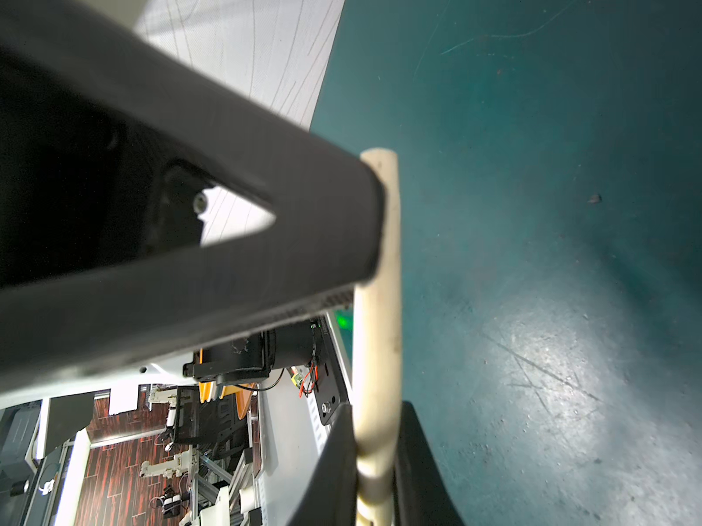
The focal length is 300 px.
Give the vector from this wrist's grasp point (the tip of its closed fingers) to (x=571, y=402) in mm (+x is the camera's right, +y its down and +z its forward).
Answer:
(105, 15, 47)

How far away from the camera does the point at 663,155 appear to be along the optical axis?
12.0 centimetres

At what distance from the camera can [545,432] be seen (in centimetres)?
15.3

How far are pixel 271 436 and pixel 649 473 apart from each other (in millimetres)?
598

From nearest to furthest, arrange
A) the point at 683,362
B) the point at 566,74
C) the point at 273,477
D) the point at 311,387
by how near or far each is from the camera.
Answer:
the point at 683,362
the point at 566,74
the point at 311,387
the point at 273,477

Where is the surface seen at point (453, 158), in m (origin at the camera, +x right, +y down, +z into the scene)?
(0.077, -0.074, 0.219)

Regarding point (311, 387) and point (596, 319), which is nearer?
point (596, 319)

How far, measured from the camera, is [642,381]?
4.78 inches

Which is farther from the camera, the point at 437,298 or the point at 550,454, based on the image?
the point at 437,298

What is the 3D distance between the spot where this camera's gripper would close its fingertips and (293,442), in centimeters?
45.8

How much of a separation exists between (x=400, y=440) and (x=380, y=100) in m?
0.314

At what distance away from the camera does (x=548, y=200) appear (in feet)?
0.522

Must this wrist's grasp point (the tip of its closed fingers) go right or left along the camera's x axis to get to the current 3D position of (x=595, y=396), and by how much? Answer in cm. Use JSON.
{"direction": "right", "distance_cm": 11.0}

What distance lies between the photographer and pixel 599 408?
0.133 metres

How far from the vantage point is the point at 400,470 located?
0.063 meters

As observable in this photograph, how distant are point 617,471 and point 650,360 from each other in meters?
0.048

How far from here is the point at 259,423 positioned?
0.654m

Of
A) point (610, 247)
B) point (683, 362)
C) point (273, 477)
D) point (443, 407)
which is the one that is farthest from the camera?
point (273, 477)

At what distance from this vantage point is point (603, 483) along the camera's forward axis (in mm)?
131

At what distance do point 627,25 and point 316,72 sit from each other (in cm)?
39.9

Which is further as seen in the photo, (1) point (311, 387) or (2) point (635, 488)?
(1) point (311, 387)

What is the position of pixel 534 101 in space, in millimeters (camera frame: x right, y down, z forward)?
(108, -89, 169)

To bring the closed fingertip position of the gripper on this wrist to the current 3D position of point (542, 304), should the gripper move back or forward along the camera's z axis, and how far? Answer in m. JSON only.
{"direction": "forward", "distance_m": 0.062}

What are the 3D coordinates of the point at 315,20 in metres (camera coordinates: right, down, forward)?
(-0.048, -0.308, 0.399)

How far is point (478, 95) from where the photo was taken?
20.4 cm

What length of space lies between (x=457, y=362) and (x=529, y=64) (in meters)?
0.182

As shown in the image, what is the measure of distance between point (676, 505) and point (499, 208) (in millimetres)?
144
